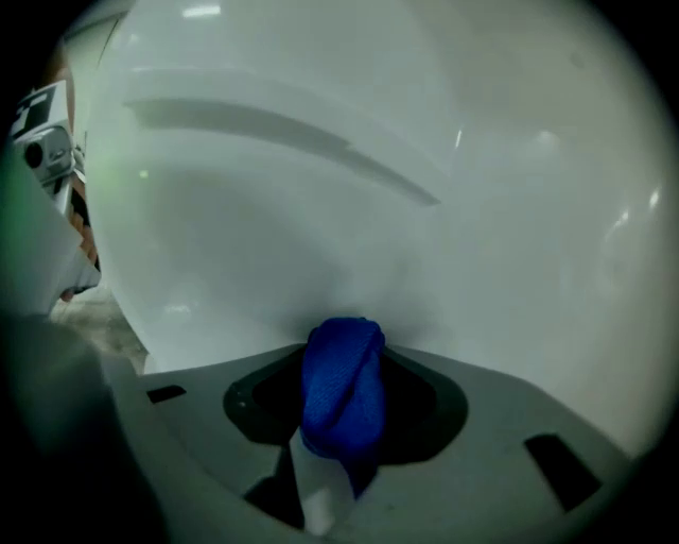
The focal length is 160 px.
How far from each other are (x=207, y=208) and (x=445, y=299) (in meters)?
0.162

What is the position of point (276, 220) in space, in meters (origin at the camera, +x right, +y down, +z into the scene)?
(-0.030, -0.023, 0.070)

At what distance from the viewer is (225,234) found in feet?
0.202

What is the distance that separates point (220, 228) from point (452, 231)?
5.93 inches

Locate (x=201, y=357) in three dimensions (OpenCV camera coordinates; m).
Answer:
(-0.082, 0.052, 0.069)

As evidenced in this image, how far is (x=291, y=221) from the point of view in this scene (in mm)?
73

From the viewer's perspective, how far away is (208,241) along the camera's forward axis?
0.060 metres

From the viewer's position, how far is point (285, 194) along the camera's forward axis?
0.232ft

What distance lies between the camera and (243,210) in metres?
0.062

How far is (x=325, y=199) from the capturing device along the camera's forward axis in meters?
0.079

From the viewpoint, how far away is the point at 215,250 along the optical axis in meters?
0.062

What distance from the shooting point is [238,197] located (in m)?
0.061

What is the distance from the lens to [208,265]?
6.2 centimetres

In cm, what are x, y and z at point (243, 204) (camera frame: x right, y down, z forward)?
(-4.4, -2.9, 6.2)
